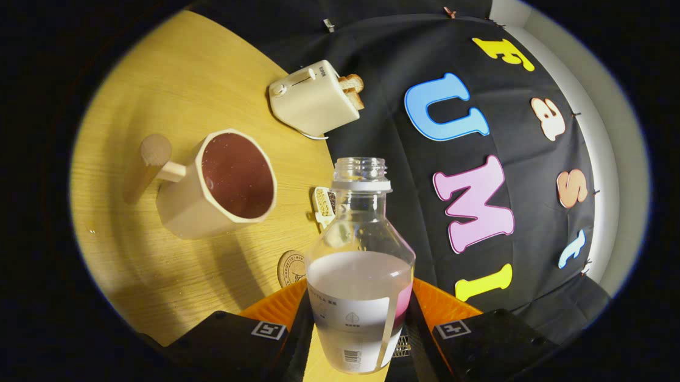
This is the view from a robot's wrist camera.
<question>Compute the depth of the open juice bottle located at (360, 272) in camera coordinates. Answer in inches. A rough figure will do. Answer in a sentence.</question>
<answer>The camera sees the open juice bottle located at (360, 272) at a depth of 3in.</answer>
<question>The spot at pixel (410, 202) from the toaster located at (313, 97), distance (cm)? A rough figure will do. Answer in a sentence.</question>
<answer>The toaster located at (313, 97) lies at a distance from the spot at pixel (410, 202) of about 49cm.</answer>
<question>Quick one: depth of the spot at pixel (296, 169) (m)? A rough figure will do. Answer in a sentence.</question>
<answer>Measured from the camera, the spot at pixel (296, 169) is 0.41m away.</answer>
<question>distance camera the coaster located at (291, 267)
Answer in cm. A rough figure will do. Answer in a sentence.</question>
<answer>The z-distance from the camera to the coaster located at (291, 267) is 24cm.</answer>
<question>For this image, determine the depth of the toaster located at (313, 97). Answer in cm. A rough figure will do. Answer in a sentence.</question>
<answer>In camera coordinates, the toaster located at (313, 97) has a depth of 35cm.</answer>
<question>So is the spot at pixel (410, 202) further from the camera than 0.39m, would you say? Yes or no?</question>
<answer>yes</answer>
